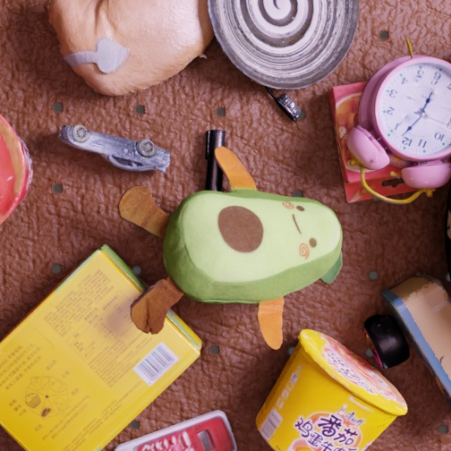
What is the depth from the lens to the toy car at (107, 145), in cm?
87.3
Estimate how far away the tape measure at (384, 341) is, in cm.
90.2
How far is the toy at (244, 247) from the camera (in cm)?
85.2
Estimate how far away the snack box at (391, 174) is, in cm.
88.7
